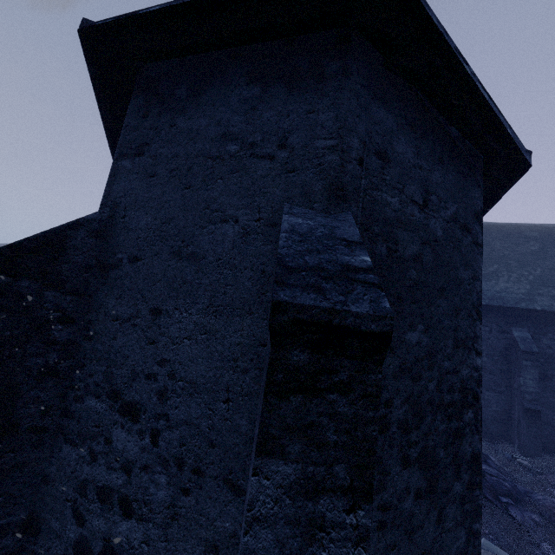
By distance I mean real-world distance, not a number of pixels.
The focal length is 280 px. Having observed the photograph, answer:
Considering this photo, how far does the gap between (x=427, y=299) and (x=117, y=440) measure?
380cm

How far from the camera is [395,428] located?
2.93m

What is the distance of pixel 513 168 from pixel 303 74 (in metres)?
3.90

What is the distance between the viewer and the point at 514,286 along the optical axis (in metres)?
15.3

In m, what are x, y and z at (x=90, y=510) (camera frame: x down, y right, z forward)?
(2.24, -1.80, 2.67)

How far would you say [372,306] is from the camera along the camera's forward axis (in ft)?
5.19

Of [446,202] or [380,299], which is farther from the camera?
[446,202]

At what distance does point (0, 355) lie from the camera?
268 centimetres

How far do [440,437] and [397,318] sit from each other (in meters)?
1.63

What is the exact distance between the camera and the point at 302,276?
1768mm

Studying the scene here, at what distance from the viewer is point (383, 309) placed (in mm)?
1573

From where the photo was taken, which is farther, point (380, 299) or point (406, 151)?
point (406, 151)

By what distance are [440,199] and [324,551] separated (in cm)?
406

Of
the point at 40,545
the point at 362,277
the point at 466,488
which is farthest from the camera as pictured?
the point at 466,488

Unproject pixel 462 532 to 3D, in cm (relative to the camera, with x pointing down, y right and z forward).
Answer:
(317, 231, 346)

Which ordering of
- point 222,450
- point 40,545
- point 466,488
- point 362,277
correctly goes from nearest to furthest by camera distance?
point 362,277 < point 222,450 < point 40,545 < point 466,488

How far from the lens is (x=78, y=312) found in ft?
10.4

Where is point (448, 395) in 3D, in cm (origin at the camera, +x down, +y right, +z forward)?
(151, 220, 356)

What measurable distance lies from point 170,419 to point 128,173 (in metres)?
2.99

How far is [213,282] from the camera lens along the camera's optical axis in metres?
2.87

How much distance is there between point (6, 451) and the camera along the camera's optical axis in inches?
107

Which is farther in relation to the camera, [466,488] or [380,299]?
[466,488]

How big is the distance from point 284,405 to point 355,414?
15.2 inches
